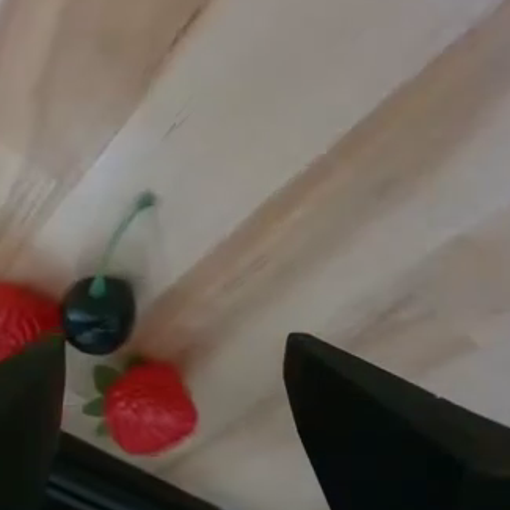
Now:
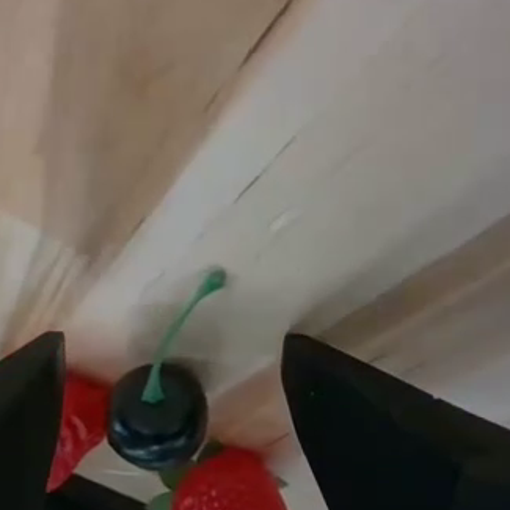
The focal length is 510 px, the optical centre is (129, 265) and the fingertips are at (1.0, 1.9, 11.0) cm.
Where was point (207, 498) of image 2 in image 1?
[133, 392]
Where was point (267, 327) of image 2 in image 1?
[181, 241]
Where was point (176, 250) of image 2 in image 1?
[121, 176]
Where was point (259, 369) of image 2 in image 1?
[173, 283]
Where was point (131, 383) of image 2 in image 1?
[79, 288]
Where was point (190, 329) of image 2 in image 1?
[125, 244]
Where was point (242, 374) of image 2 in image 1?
[161, 287]
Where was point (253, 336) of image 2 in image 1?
[171, 250]
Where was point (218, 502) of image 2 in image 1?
[142, 394]
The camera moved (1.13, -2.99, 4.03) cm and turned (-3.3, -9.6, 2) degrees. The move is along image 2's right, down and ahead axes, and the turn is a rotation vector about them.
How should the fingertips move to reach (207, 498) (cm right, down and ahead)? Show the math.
Match in image 1: (133, 392)
Lens distortion: small
Corrected for the turn = (133, 392) rotated by (3.3, 9.6, -2) degrees = (223, 361)
Shift in y = 361 - 498 = -137 px
Pixels from centre = 361 - 265 = 96 px
Depth = (focal length * move down - pixels from centre * move ahead) / shift = (510 * (-2.99) - 96 * 4.03) / (-137) = (-1524.9 - 386.88) / (-137) = -1911.78 / (-137) = 14.0 cm
Right of the camera = (x - centre x) * depth / focal length = (207 - 129) * 14.0 / 510 = 2.1 cm
Down from the camera = (y - centre y) * depth / focal length = (498 - 265) * 14.0 / 510 = 6.4 cm
Offset = (right, down, depth) - fingertips = (2.1, 6.4, 14.0) - (1.0, 1.9, 11.0) = (1.1, 4.5, 3.0) cm
Is that point where the fingertips would close? no
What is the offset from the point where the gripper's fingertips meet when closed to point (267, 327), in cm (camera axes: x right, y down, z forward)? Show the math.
Match in image 1: (181, 241)
Lens distortion: small
Corrected for the turn = (181, 241) rotated by (3.3, 9.6, -2) degrees = (269, 207)
Shift in y = 207 - 327 = -120 px
Pixels from centre = 207 - 265 = -58 px
Depth = (focal length * move down - pixels from centre * move ahead) / shift = (510 * (-2.99) - (-58) * 4.03) / (-120) = (-1524.9 - (-233.74)) / (-120) = -1291.16 / (-120) = 10.8 cm
Right of the camera = (x - centre x) * depth / focal length = (267 - 129) * 10.8 / 510 = 2.9 cm
Down from the camera = (y - centre y) * depth / focal length = (327 - 265) * 10.8 / 510 = 1.3 cm
Offset = (right, down, depth) - fingertips = (2.9, 1.3, 10.8) - (1.0, 1.9, 11.0) = (1.9, -0.6, -0.2) cm
Is that point where the fingertips would close? yes
